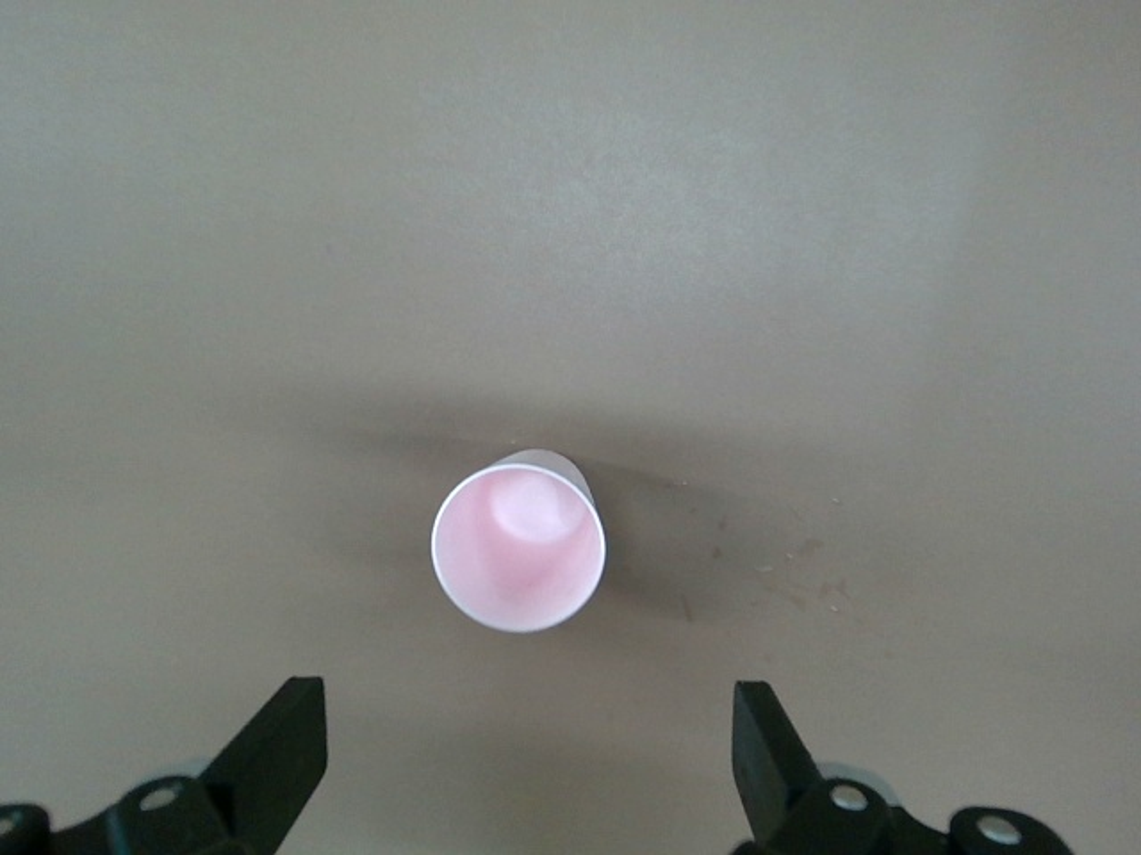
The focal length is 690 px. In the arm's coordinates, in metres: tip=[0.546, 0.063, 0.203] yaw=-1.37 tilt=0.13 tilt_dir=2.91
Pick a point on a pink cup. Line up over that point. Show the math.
Pink cup: pixel (517, 549)
Where the gripper would land: (579, 468)
Offset right in the picture ≈ -0.034 m
Offset up in the picture ≈ -0.044 m
Picture right, in the arm's axes = (cos(yaw), sin(yaw)) = (cos(-1.37), sin(-1.37)) = (0.199, -0.980)
Picture up, in the arm's axes = (-sin(yaw), cos(yaw)) = (0.980, 0.199)
Move = offset right * picture right + offset up * picture up = -0.034 * (0.199, -0.980) + (-0.044) * (0.980, 0.199) = (-0.050, 0.025) m
New position = tip + move = (0.546, 0.063) + (-0.050, 0.025) = (0.496, 0.088) m
Length of the move = sqrt((-0.050)^2 + 0.025^2) = 0.056 m
Already lined up (within 0.02 m)? 0.056 >= 0.02, so no
